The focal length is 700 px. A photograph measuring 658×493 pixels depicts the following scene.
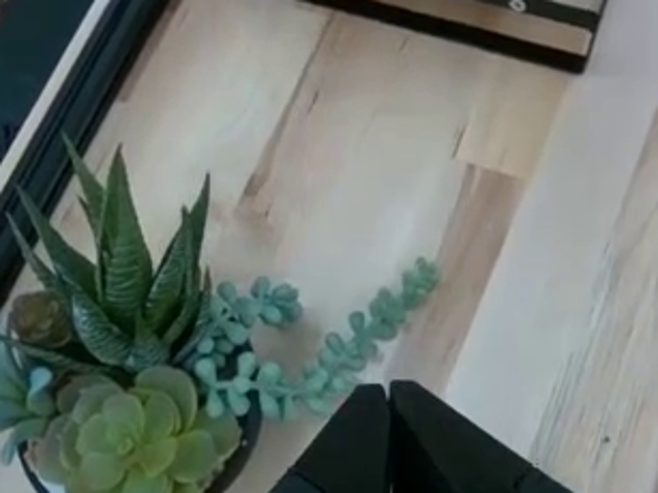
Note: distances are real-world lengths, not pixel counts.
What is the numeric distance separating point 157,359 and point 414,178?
162 mm

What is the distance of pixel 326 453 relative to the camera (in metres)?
0.08

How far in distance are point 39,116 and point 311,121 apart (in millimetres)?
147

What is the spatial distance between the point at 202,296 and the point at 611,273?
18.5 centimetres

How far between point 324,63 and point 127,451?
229mm

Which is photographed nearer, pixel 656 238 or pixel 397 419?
pixel 397 419

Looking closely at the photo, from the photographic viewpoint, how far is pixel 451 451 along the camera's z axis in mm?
78

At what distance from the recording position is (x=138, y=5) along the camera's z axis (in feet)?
1.28

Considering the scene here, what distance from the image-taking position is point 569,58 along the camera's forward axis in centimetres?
34.6

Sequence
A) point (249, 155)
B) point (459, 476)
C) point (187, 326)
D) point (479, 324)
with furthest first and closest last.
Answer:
1. point (249, 155)
2. point (479, 324)
3. point (187, 326)
4. point (459, 476)

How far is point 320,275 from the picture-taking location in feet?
1.11

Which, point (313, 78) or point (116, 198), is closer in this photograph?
point (116, 198)

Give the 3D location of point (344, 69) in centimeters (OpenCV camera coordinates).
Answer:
(0.8, -9.3, 37.6)

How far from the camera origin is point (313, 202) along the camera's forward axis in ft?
1.16

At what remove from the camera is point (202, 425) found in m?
0.25

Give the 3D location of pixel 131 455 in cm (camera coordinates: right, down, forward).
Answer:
(-7.1, 7.5, 24.4)

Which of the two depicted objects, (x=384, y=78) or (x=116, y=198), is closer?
(x=116, y=198)

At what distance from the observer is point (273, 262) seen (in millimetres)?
345

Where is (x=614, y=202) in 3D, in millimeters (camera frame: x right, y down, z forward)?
(134, -20, 329)

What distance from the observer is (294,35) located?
0.39 metres

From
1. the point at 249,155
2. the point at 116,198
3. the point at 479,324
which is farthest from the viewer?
the point at 249,155

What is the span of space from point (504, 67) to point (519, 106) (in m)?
0.02

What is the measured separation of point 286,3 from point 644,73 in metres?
0.19
